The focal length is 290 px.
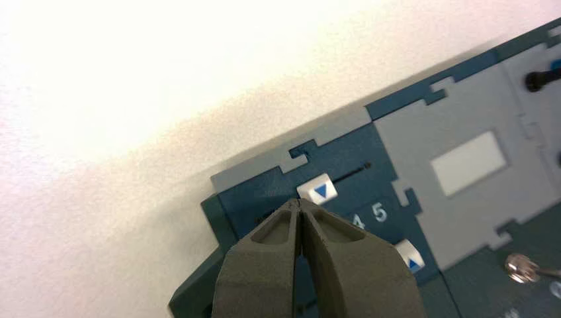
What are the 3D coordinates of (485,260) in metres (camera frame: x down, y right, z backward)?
(0.062, 0.127, -0.175)

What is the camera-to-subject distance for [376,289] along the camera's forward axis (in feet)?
0.228

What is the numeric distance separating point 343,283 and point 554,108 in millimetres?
212

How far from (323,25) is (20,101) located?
0.257 metres

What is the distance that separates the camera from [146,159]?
231mm

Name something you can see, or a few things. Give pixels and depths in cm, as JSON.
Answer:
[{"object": "top slider", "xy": [317, 191], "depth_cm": 15.9}]

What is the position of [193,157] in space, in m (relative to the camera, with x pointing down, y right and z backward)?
(-0.002, -0.071, -0.237)

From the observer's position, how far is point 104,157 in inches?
8.93

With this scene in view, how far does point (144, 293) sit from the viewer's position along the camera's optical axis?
225mm

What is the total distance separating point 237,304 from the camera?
69 mm

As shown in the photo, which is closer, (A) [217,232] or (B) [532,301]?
(A) [217,232]

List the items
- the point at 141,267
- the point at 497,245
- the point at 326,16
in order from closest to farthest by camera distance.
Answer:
the point at 497,245 → the point at 141,267 → the point at 326,16

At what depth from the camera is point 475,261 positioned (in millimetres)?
174

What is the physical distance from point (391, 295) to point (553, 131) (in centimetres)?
20.1

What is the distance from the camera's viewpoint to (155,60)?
0.237 metres

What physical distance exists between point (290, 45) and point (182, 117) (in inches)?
4.50

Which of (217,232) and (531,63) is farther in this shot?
(531,63)

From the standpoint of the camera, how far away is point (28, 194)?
8.55 inches
